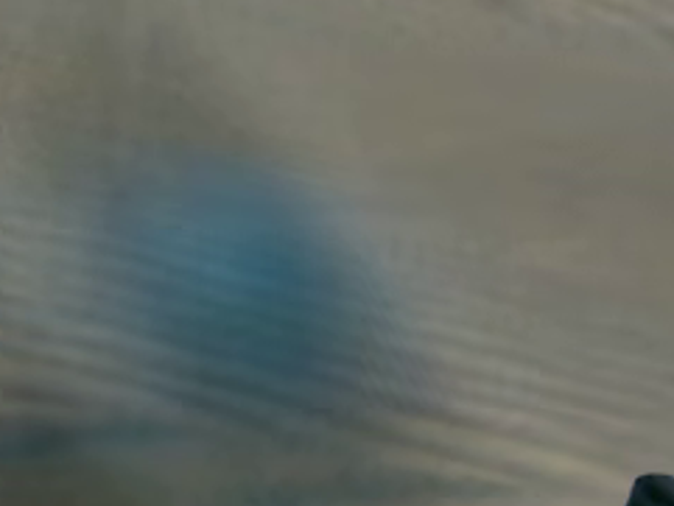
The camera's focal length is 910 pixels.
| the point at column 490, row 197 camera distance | 12.4 inches |
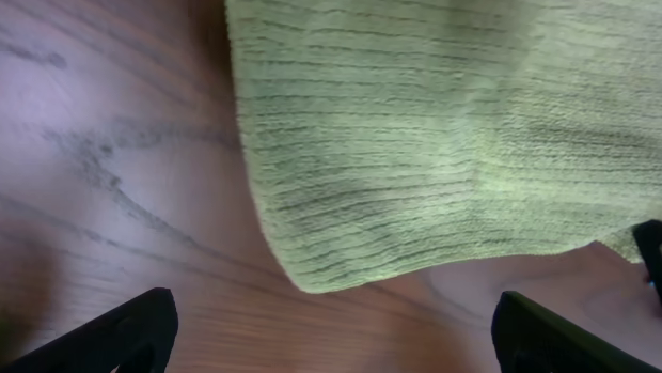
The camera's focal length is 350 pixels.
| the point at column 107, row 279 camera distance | 6.9 inches |
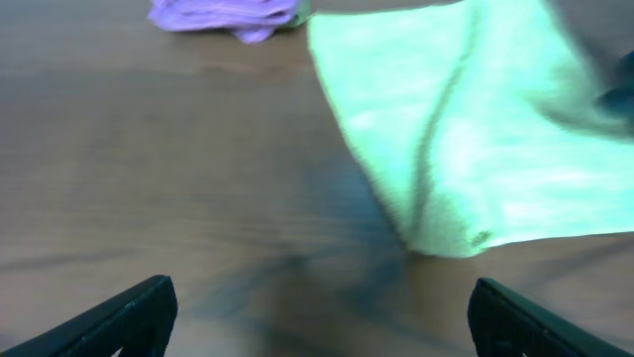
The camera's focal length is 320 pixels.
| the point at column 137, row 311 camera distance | 3.1 inches |
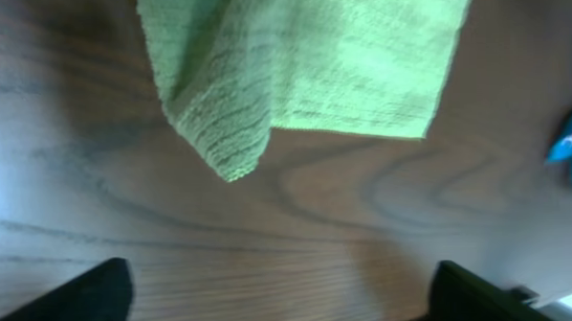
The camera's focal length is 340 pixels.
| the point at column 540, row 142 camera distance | 17.2 inches |
